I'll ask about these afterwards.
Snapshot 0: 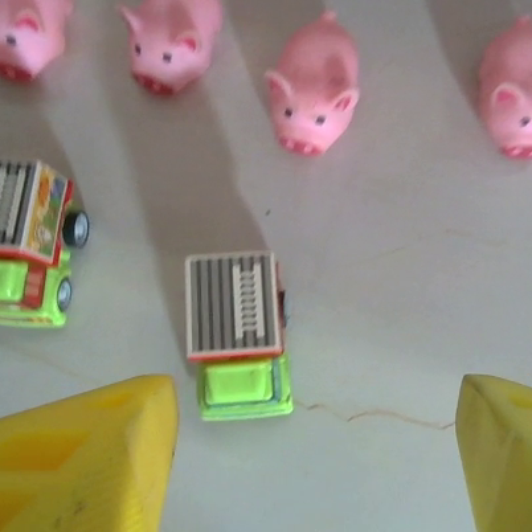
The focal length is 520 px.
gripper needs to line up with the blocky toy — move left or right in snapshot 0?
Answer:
left
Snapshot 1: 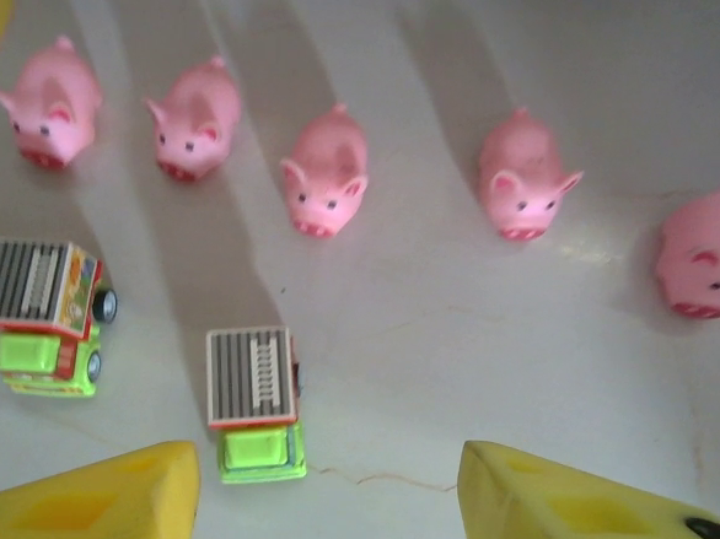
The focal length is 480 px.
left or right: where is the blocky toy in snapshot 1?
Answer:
left
